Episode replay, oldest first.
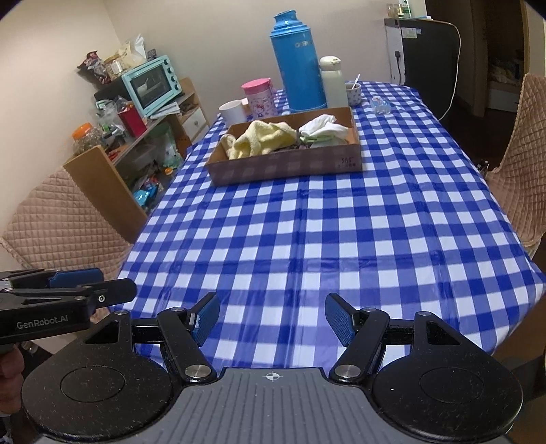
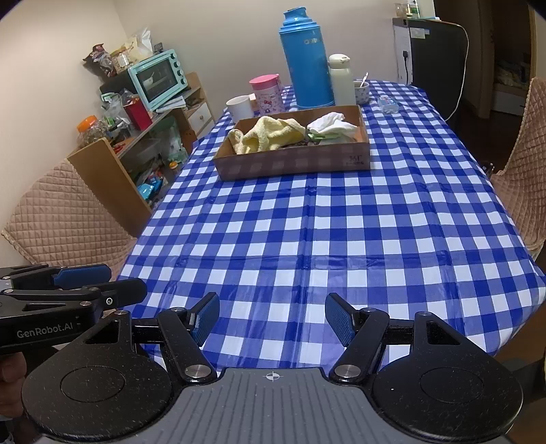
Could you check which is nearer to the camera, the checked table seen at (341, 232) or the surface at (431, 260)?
The surface at (431, 260).
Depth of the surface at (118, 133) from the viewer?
102.9 cm.
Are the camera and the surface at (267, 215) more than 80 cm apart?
No.
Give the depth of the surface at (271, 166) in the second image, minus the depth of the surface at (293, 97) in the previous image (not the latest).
-18.7 cm.
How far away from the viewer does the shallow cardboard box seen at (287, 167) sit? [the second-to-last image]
52.1 cm.
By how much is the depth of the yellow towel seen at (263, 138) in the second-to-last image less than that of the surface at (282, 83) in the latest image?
80.6 cm.
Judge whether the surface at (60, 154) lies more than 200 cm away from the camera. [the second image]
No.
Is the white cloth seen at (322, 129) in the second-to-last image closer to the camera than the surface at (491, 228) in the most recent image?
No.
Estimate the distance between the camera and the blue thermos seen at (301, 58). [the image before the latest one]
61.1 cm.
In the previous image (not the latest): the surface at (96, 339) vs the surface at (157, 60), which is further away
The surface at (157, 60).
